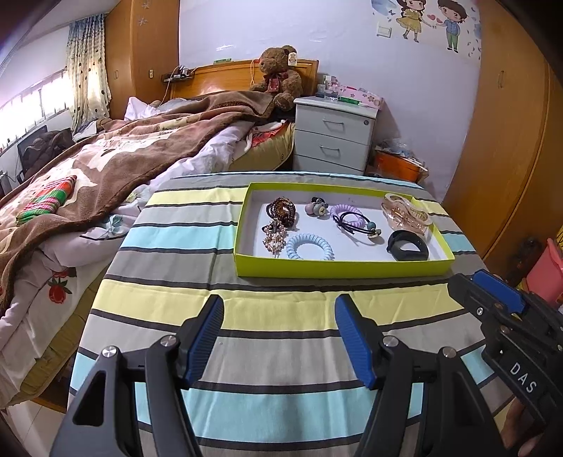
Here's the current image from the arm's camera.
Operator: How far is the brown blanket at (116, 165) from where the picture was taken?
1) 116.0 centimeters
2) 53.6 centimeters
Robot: 2)
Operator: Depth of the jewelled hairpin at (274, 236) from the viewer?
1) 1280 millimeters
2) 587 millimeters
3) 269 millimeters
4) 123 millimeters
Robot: 3)
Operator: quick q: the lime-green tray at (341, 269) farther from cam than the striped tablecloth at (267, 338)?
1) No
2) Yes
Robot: 2)
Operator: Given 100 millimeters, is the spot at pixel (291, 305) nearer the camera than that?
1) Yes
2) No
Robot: 2)
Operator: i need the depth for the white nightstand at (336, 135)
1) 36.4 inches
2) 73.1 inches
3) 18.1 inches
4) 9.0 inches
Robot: 1)
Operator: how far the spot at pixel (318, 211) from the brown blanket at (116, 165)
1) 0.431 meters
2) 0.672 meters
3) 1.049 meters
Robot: 2)
